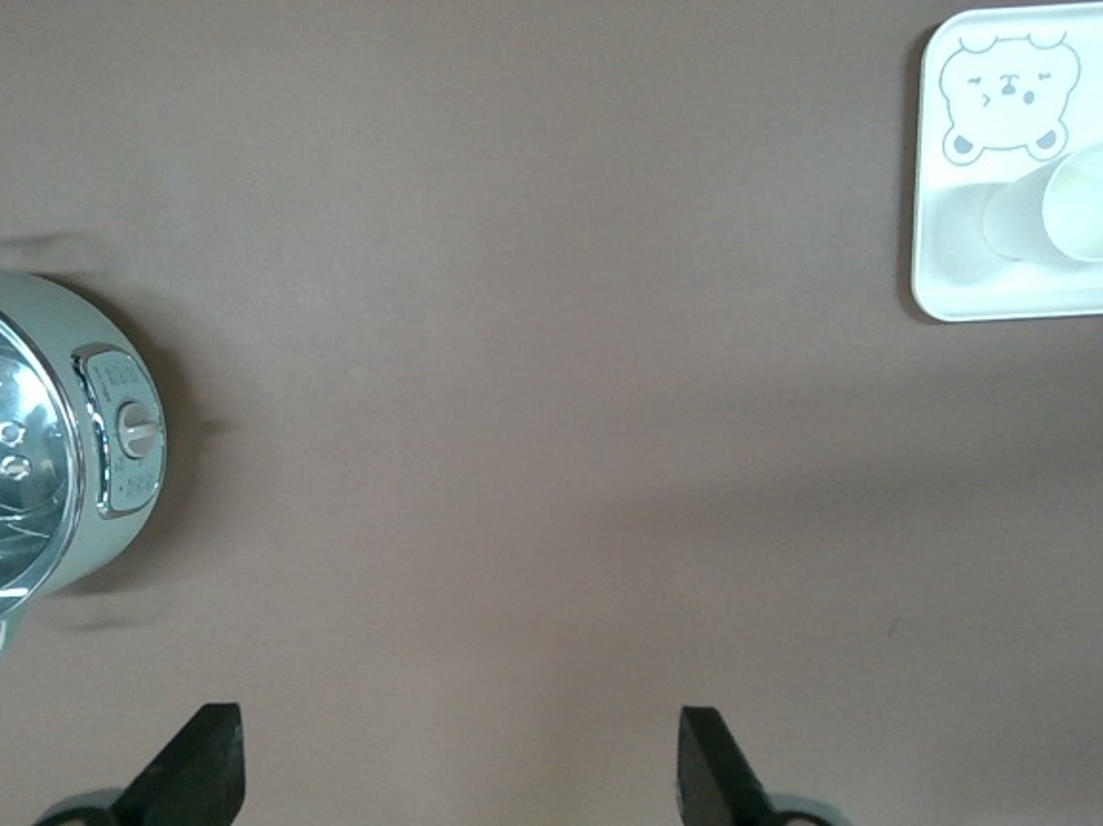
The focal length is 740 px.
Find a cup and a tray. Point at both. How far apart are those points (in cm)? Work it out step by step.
Cup: pixel (1050, 215), depth ≈ 50.5 cm
Tray: pixel (1042, 58), depth ≈ 54.6 cm
Difference in the image plane ≈ 13.2 cm
Depth difference = 54.6 - 50.5 = 4.1 cm
Total distance = √(difference in the image plane² + depth difference²) = √(13.2² + 4.1²) = 13.8 cm
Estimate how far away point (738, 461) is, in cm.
60.5
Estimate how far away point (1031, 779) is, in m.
0.654
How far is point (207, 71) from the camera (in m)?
0.554
